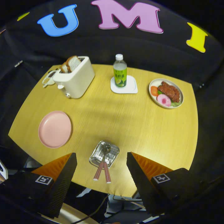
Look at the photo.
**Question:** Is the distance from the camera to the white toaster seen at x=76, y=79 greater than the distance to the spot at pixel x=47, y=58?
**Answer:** No.

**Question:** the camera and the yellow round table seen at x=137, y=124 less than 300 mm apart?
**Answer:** No.

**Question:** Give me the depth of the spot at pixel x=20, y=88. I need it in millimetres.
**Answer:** 747 mm.

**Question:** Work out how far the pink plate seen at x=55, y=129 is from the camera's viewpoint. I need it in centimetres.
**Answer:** 44.6 cm.

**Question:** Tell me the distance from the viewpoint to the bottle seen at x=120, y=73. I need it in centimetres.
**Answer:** 42.1 cm.

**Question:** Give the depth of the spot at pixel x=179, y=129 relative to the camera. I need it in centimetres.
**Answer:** 39.2 cm.

